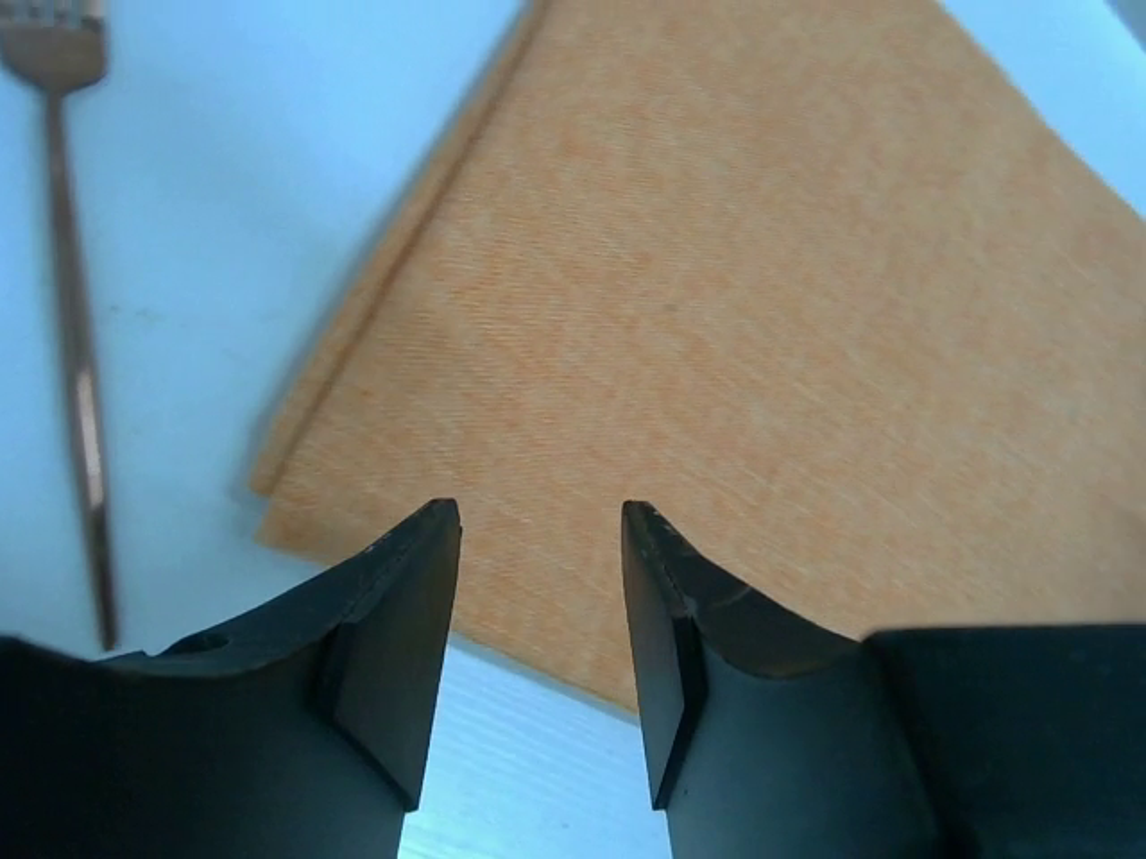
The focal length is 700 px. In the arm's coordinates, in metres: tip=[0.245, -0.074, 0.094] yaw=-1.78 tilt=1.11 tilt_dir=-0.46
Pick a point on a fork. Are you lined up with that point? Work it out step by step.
Fork: pixel (54, 49)
Where the gripper would land if lowered straight down: (449, 528)
Gap right in the image ≈ -0.113 m
Gap up in the image ≈ 0.128 m
Image right, in the arm's axes = (cos(yaw), sin(yaw)) = (cos(-1.78), sin(-1.78)) = (-0.208, -0.978)
Image up, in the arm's axes = (-sin(yaw), cos(yaw)) = (0.978, -0.208)
Move = gap right × image right + gap up × image up = -0.113 × (-0.208, -0.978) + 0.128 × (0.978, -0.208) = (0.149, 0.084) m
Goal = tip + move = (0.245, -0.074) + (0.149, 0.084) = (0.394, 0.010) m
Length of the move = √(0.149² + 0.084²) = 0.171 m
Lined up (within 0.02 m)? 0.171 ≥ 0.02, so no
